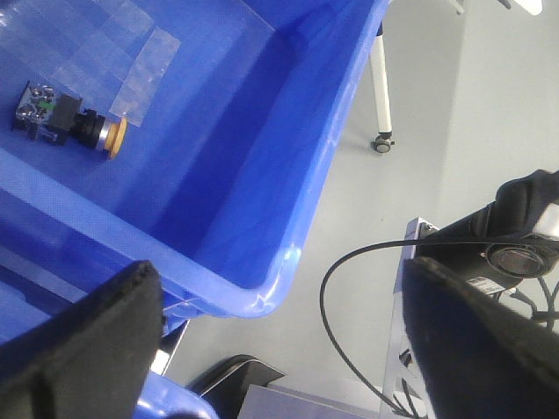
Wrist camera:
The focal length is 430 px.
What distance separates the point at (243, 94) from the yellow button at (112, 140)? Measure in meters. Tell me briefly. Around 0.173 metres.
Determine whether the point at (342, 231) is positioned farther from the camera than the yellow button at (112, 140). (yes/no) Yes
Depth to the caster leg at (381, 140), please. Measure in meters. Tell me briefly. Depth: 1.637 metres.
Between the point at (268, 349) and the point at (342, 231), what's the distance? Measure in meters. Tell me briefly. Around 0.458 metres.
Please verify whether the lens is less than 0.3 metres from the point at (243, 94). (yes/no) No
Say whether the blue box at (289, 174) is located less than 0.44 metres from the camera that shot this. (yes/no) Yes
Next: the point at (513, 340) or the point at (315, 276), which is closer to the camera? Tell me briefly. The point at (513, 340) is nearer the lens.
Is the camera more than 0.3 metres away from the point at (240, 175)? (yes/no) Yes
